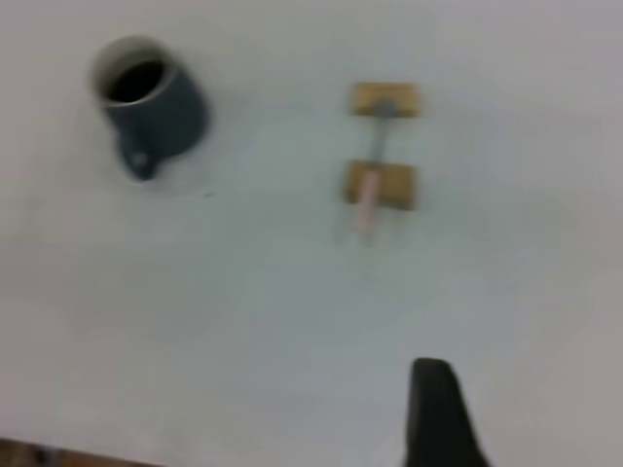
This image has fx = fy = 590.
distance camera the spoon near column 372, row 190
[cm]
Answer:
It's about 50.4 centimetres away.
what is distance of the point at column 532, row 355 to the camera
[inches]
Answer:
Somewhere near 18.4 inches.
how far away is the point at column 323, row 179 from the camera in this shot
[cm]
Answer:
About 55.5 centimetres from the camera.
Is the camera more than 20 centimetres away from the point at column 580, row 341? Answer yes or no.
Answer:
Yes
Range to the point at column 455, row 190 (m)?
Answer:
0.534 metres, roughly.
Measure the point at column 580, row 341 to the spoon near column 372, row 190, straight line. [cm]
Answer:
roughly 20.3 centimetres
